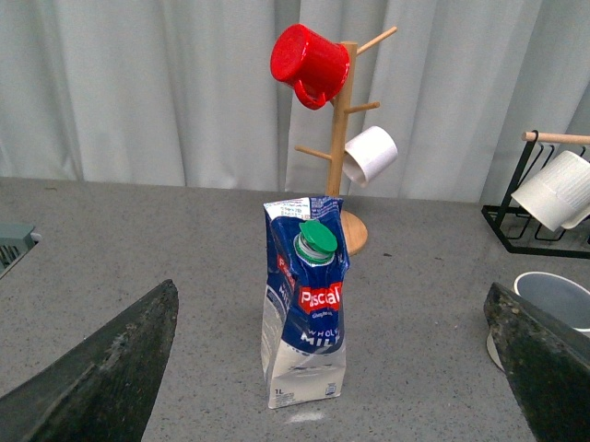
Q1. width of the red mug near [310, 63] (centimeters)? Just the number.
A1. 9.3

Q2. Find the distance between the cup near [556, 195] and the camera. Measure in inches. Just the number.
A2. 20.9

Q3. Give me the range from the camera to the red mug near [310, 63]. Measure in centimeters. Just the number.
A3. 40.4

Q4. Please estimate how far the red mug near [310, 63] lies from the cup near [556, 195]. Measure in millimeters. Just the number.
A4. 407

